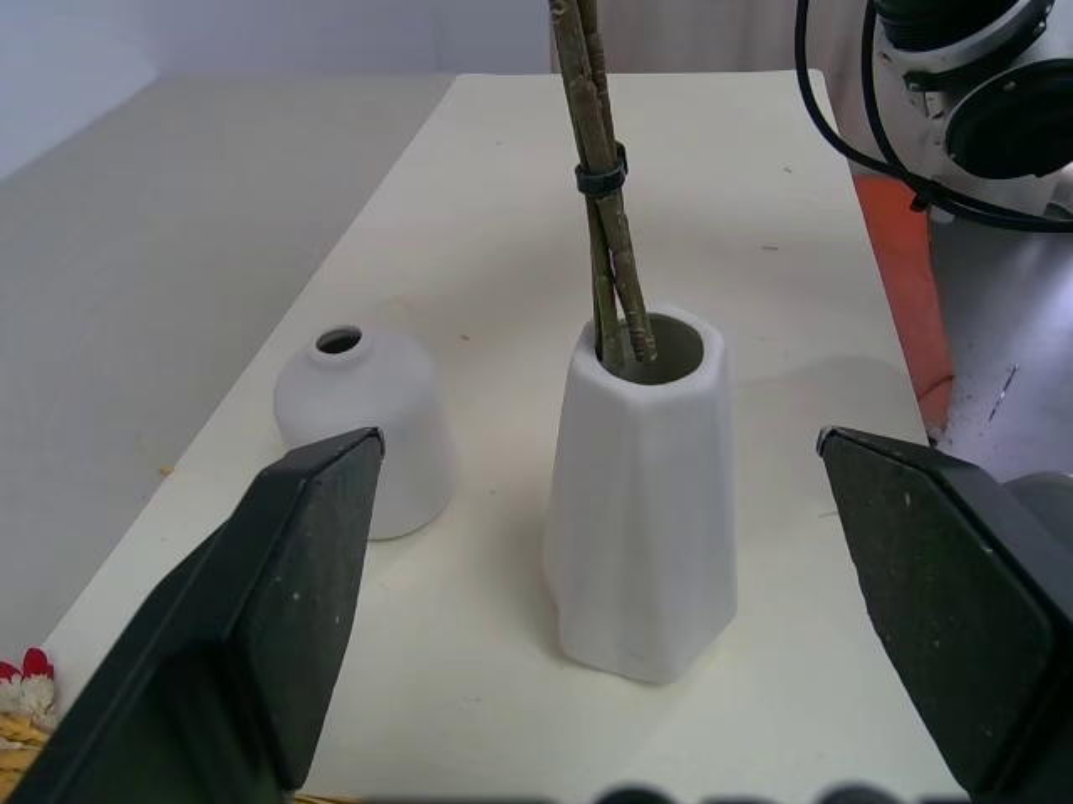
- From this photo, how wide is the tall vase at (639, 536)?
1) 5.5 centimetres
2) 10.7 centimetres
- 1)
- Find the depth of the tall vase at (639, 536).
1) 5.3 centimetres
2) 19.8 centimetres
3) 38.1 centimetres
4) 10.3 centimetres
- 2)
